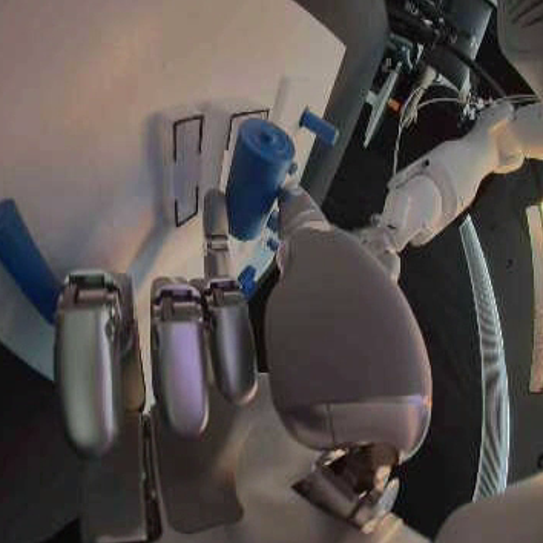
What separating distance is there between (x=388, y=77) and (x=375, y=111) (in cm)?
23.8

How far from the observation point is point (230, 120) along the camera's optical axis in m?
0.10

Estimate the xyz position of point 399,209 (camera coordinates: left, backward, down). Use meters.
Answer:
(-0.219, -0.310, -0.081)

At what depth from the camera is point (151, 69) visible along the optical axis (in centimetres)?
6.4

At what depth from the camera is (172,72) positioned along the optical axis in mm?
73

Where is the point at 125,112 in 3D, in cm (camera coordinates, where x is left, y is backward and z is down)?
(6.3, -6.5, -5.5)

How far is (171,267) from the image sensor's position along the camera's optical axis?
0.16m

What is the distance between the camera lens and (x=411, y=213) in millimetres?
300

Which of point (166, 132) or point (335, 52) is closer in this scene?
point (166, 132)

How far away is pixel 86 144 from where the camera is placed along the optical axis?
0.06 meters

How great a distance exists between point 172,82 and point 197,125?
2.2 centimetres

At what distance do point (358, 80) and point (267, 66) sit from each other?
0.38m

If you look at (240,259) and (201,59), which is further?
(240,259)

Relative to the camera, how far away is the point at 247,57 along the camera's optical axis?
0.10 meters

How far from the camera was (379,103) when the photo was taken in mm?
1214

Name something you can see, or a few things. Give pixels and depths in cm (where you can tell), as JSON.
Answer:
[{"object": "slot outlines", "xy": [186, 167], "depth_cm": 10.1}, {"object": "peg", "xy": [258, 177]}]

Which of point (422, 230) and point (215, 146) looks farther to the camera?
point (422, 230)

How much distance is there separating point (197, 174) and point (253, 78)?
0.07 m
